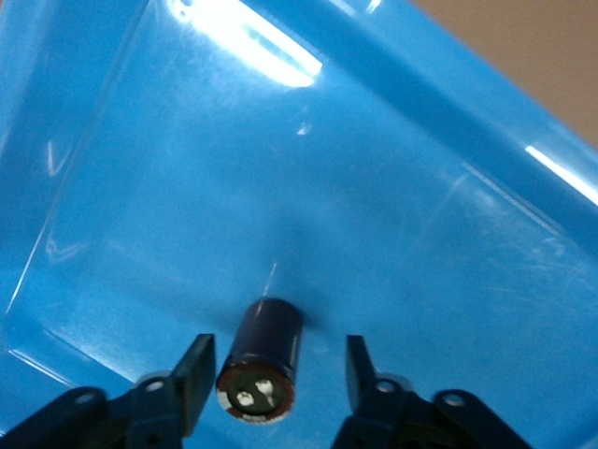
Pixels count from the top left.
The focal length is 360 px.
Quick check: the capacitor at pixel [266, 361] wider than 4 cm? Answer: no
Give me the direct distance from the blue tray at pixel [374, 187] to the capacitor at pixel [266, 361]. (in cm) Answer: 8.1 cm
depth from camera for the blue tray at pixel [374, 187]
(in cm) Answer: 15.1 cm
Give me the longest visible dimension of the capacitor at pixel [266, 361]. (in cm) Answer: 5.2 cm
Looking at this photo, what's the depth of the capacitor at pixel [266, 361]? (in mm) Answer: 134 mm
